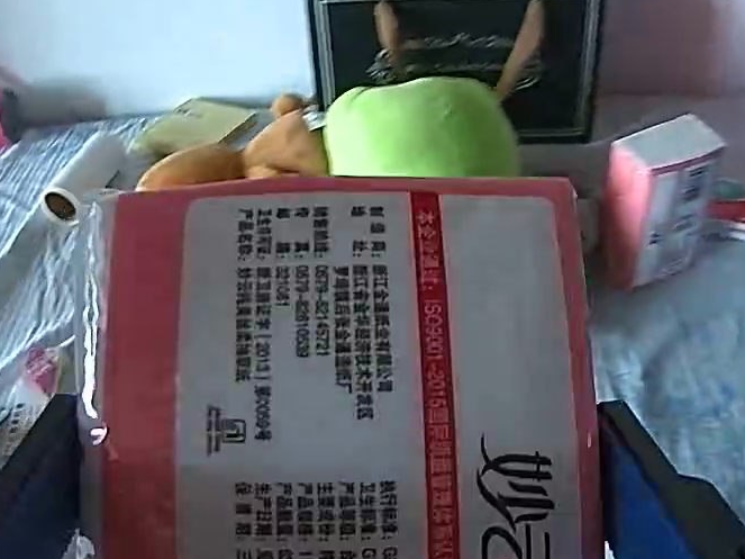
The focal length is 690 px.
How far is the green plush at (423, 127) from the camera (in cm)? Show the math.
Real size ≈ 13.5 cm
Edge pixels: (324, 127), (512, 127)
Size in the image = 512 - 324 = 188 px
Distance = focal length × real size / size in the image = 690 × 13.5 / 188 = 49.5 cm
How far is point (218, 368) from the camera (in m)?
0.102
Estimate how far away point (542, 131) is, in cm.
66.5
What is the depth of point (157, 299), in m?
0.106
